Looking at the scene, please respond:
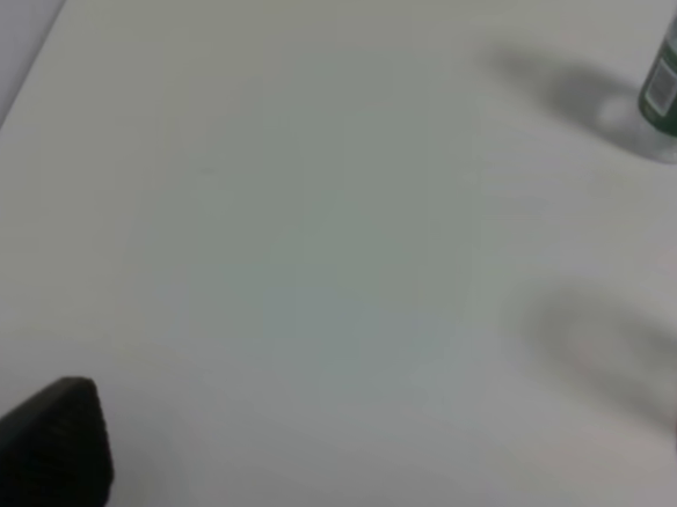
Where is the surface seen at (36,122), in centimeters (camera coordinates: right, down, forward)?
(-18.1, -7.9, 42.5)

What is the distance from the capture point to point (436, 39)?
1.558 feet

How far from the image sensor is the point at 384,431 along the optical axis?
0.308m

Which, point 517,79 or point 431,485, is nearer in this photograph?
point 431,485

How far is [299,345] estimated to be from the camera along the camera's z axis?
33.3cm

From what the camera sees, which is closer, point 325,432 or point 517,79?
point 325,432

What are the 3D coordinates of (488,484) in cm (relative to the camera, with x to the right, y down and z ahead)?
(6.2, 9.5, 29.4)

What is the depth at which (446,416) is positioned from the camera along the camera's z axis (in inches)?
12.31

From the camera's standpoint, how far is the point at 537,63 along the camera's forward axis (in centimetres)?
46.0

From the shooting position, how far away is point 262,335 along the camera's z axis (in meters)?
0.337

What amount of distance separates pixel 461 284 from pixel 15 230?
0.235m

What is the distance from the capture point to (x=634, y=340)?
337mm

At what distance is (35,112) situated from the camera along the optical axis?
1.410ft

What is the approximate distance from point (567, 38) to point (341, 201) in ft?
0.690

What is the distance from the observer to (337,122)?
42.7 cm

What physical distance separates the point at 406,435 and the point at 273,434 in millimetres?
57

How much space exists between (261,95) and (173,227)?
0.114 meters

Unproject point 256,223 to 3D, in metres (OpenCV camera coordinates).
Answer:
(-0.044, -0.016, 0.379)

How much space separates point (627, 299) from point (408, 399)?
124 mm

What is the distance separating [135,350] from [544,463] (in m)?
0.189
